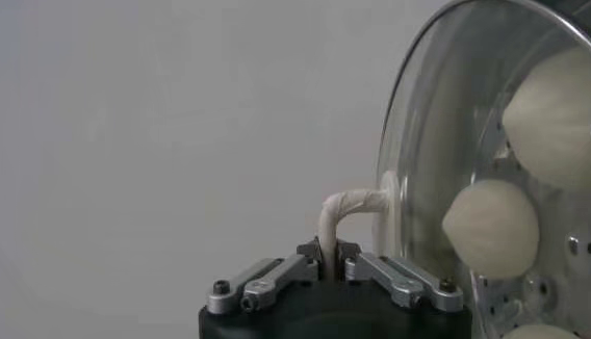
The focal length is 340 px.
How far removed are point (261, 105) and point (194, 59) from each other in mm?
113

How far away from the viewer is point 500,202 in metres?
0.240

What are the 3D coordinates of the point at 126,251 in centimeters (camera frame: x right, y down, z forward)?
(-24.6, 11.9, 50.5)

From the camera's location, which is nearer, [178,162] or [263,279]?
[263,279]

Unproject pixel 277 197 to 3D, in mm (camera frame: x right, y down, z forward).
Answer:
(-26, 41, 507)

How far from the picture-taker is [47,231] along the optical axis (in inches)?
19.55

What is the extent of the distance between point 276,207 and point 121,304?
0.270 m

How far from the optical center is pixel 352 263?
0.198 m

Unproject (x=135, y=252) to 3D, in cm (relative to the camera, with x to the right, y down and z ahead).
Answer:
(-23.3, 12.1, 50.6)

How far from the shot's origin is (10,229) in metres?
0.494

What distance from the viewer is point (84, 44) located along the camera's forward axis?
47.2 centimetres

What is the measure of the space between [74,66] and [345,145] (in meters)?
0.393

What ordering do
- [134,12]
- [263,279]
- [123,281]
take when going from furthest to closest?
[123,281]
[134,12]
[263,279]

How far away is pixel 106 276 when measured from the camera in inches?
19.94

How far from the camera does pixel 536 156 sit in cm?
21.5

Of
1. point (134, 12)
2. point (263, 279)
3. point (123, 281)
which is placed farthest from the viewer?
point (123, 281)

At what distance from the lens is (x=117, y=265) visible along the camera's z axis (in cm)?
50.6

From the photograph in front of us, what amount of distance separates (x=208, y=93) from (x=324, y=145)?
0.182 m

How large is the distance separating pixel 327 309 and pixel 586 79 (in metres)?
0.199

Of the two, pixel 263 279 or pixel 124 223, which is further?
pixel 124 223

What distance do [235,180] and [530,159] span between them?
1.227 feet

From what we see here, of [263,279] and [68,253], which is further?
[68,253]

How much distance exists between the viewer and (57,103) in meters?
0.479
